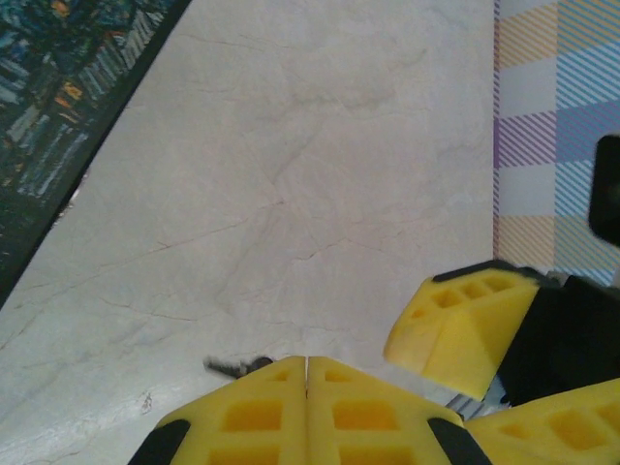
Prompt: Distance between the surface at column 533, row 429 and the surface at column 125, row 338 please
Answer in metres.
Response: Close to 0.193 m.

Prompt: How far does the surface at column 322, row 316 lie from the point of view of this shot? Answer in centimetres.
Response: 32.7 cm from the camera.

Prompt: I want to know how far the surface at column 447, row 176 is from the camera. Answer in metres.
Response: Somewhere near 0.501 m.

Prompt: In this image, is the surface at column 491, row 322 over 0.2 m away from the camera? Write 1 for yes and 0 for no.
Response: 0

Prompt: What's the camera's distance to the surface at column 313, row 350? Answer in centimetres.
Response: It's about 32.0 cm away.

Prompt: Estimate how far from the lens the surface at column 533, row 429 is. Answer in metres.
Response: The depth is 0.096 m.

